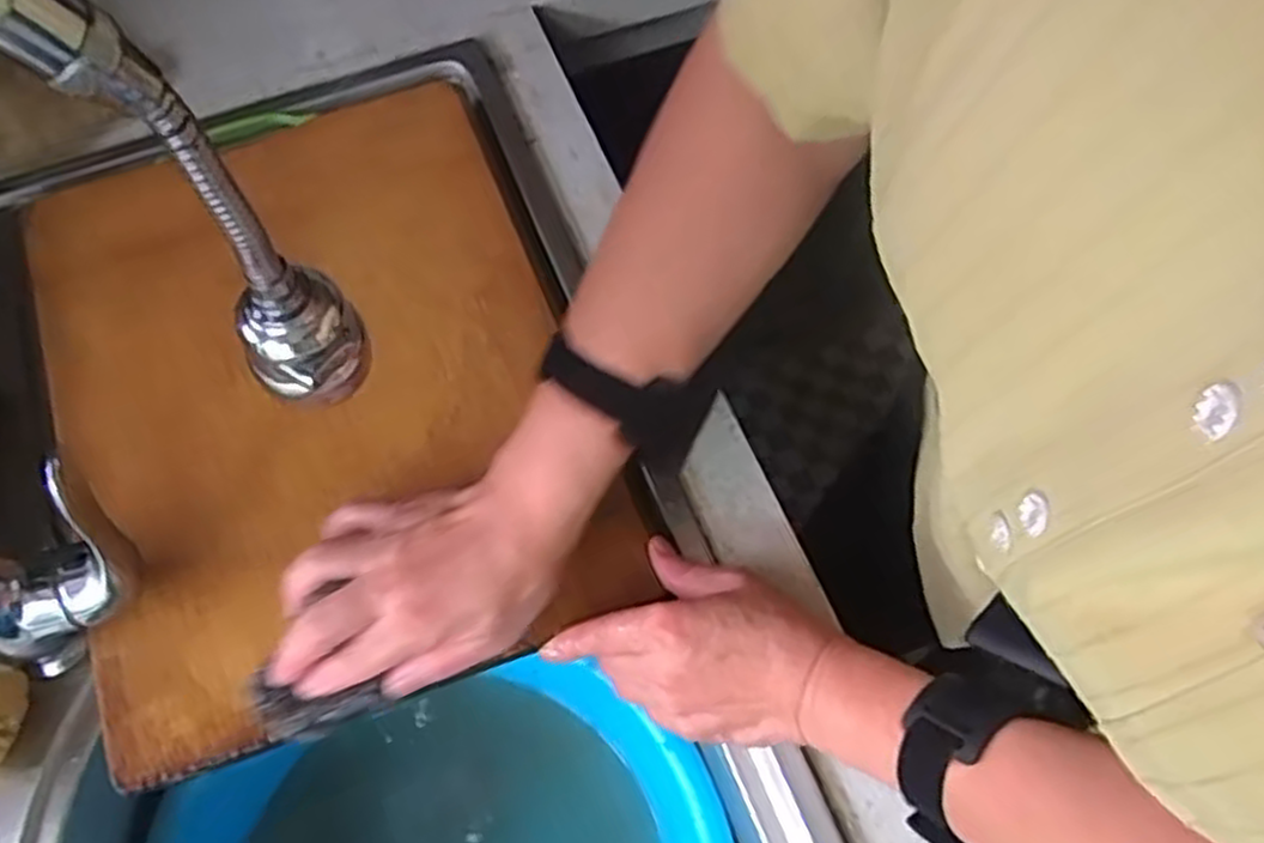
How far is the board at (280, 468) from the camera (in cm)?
51.8
